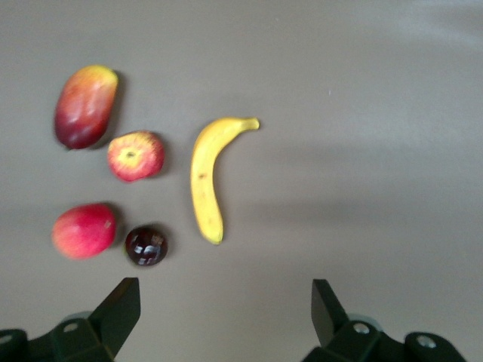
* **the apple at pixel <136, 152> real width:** 71 mm.
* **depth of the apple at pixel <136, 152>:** 373 mm.
